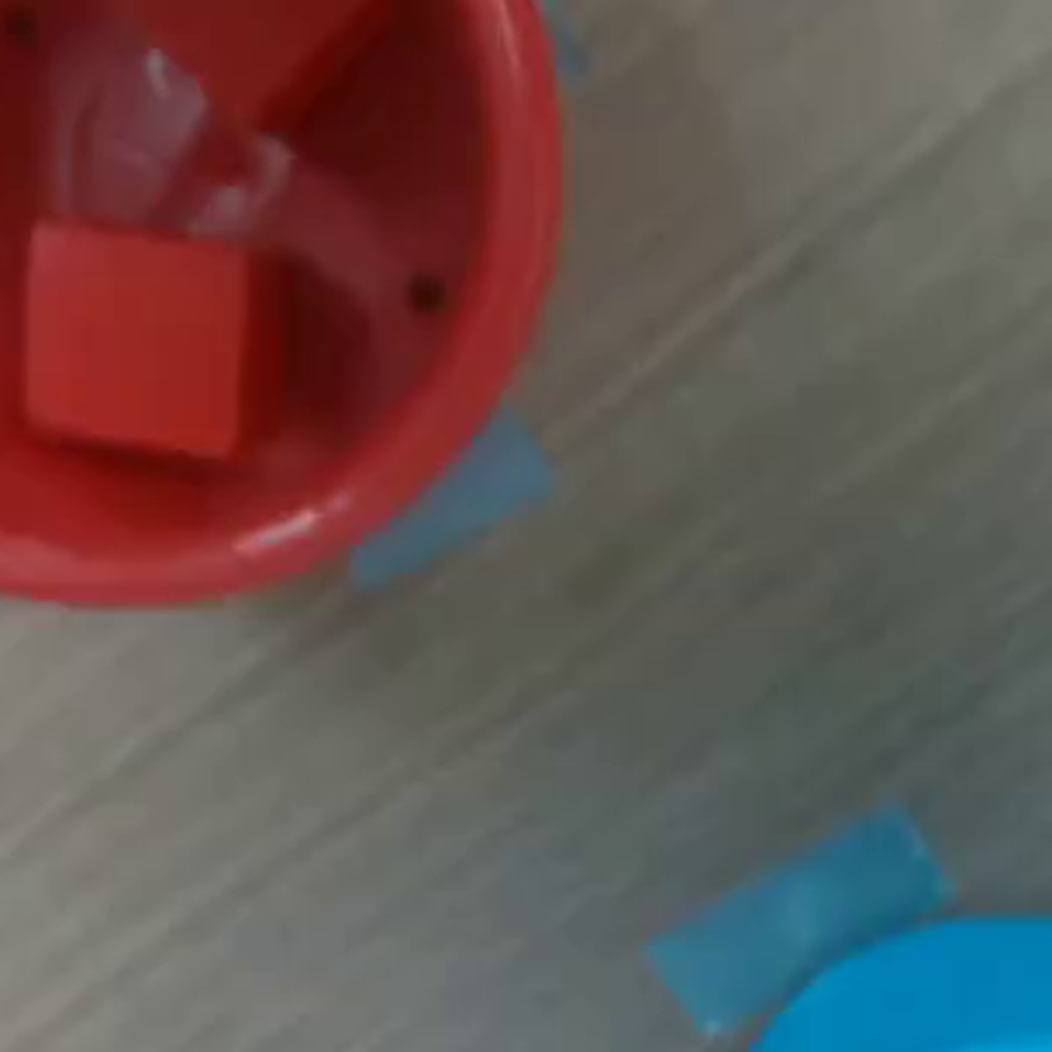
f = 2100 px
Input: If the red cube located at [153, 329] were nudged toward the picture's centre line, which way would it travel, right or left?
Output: right
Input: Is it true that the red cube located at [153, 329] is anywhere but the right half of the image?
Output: yes
